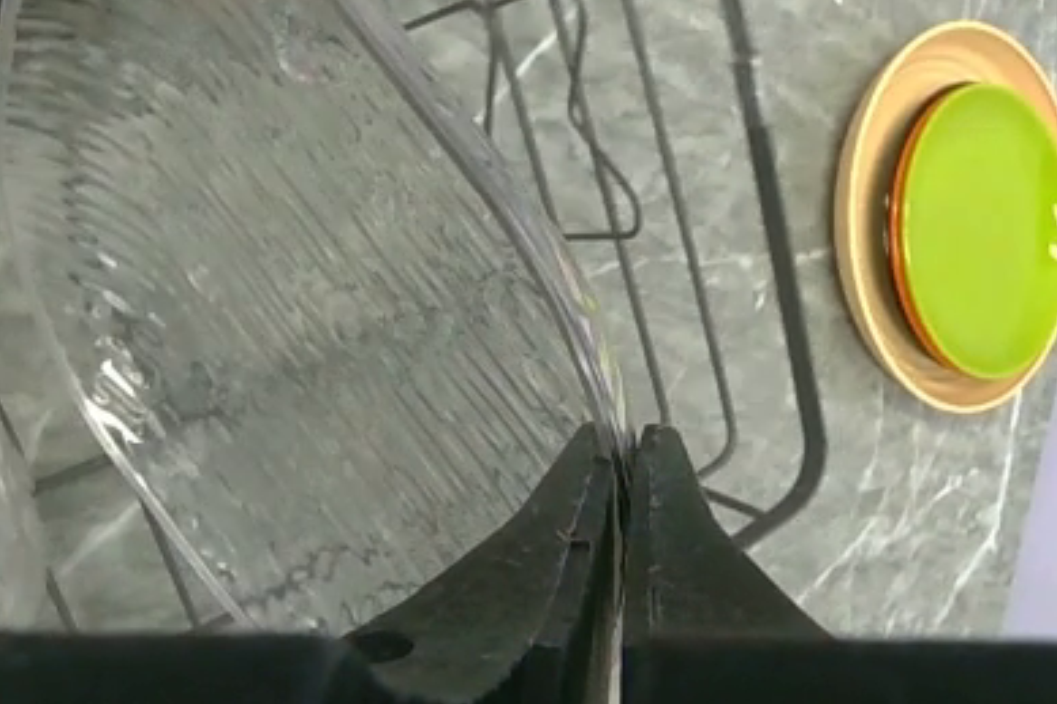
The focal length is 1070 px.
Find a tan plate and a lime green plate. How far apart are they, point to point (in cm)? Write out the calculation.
Tan plate: pixel (955, 53), depth ~ 54.2 cm
Lime green plate: pixel (984, 213), depth ~ 55.2 cm
Gap across the image ~ 8.2 cm
Depth gap = 55.2 - 54.2 = 1.0 cm
Straight-line distance = sqrt(gap across the image**2 + depth gap**2) = sqrt(8.2**2 + 1.0**2) = 8.3 cm
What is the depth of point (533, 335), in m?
0.17
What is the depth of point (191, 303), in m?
0.20
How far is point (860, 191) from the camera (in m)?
0.51
